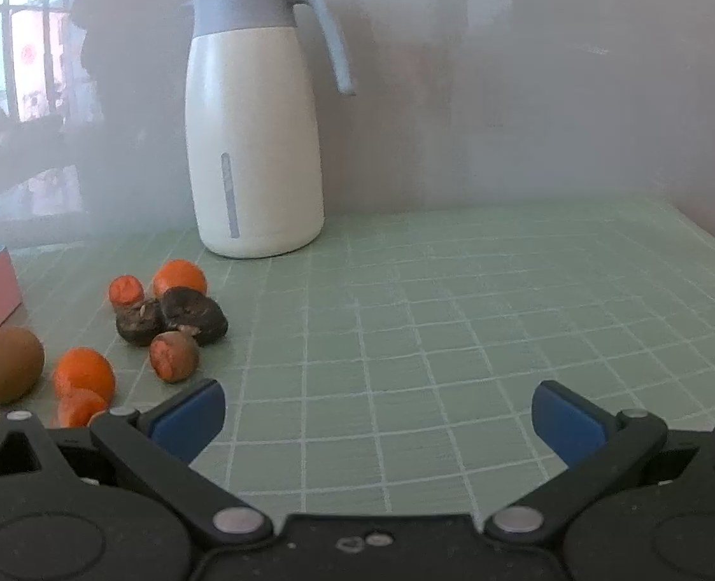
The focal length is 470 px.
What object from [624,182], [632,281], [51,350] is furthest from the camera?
[624,182]

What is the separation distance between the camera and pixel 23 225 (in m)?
0.536

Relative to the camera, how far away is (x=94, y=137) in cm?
49.6

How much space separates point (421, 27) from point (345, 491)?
468mm

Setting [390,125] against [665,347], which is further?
[390,125]

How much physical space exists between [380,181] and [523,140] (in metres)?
0.179

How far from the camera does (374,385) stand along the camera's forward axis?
0.269 meters

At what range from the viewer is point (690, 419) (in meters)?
0.208

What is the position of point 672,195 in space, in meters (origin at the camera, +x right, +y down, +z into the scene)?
(0.442, -0.131, 0.552)

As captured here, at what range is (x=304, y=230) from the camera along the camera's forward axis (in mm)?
443

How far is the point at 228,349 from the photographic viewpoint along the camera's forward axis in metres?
0.307

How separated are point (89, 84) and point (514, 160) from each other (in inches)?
20.66

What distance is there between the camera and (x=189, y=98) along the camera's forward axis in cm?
39.1

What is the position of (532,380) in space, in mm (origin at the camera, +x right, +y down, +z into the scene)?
(102, 53, 261)

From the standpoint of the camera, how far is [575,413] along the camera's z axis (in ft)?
0.332

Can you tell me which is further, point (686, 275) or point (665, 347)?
point (686, 275)

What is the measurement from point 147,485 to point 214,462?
0.167 m

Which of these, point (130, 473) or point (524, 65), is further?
point (524, 65)

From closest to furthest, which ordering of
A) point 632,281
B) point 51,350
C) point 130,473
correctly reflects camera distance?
point 130,473 → point 51,350 → point 632,281

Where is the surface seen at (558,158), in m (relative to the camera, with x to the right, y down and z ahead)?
(0.246, -0.162, 0.530)

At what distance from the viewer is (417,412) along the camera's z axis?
0.246 meters

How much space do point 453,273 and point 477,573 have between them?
0.349m

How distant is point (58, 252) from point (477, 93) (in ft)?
1.730
